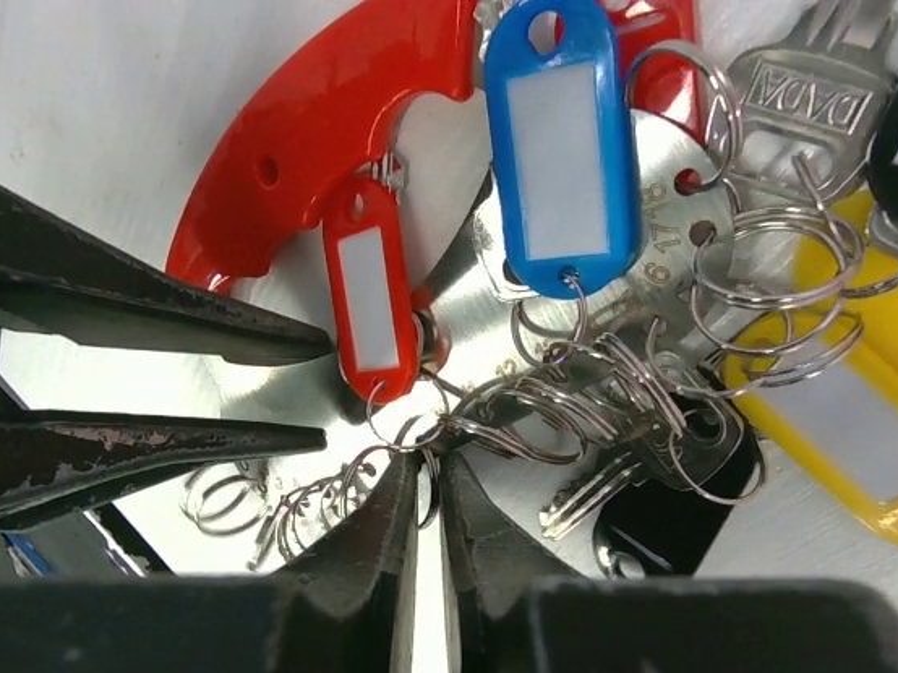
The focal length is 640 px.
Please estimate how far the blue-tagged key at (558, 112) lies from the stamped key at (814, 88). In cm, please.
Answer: 3.8 centimetres.
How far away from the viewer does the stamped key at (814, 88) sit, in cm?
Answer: 9.3 centimetres.
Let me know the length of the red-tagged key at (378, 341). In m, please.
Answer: 0.046 metres.
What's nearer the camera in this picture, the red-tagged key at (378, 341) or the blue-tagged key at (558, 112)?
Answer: The blue-tagged key.
